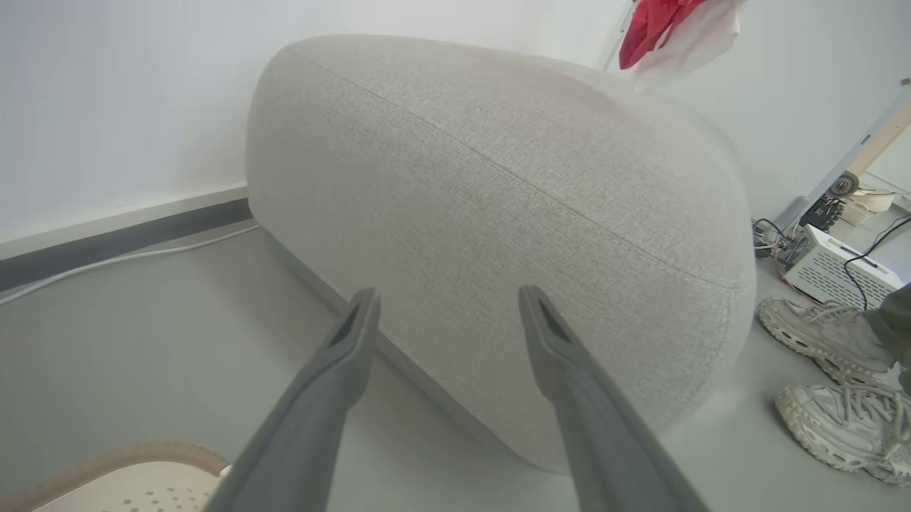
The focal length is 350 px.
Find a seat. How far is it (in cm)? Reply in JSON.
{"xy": [498, 213], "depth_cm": 26.9}
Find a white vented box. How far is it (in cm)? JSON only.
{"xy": [840, 273], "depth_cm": 97.9}
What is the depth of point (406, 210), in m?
0.31
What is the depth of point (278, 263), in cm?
58.9
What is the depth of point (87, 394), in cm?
35.0
